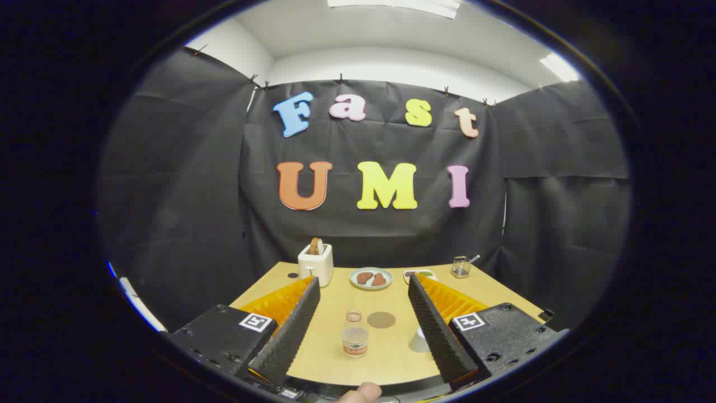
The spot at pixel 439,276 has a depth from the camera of 32.6in.
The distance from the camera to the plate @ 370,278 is 32.2in.
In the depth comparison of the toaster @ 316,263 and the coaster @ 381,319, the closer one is the coaster.
